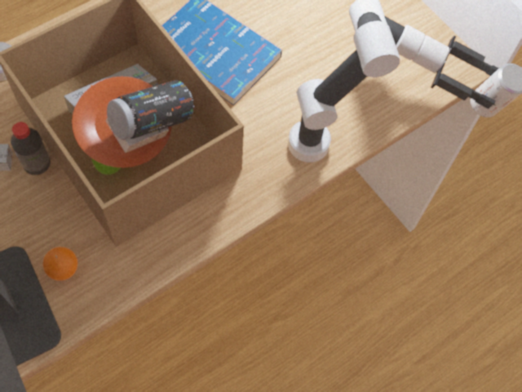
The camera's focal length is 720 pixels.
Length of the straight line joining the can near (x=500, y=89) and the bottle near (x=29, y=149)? 92 centimetres
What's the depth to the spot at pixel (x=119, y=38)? 155 centimetres
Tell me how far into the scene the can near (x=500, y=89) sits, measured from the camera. 141 centimetres
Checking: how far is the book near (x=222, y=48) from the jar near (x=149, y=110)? 35 centimetres
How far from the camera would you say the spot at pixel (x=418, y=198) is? 223 centimetres
